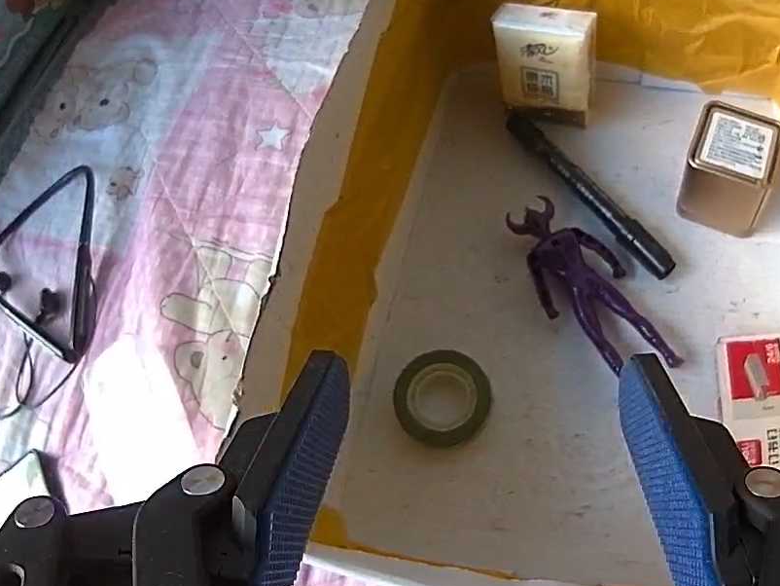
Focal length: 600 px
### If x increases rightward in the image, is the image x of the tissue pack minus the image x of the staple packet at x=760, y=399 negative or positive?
negative

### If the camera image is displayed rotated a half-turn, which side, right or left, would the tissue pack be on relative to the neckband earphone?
left

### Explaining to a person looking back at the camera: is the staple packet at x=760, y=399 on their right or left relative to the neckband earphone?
left

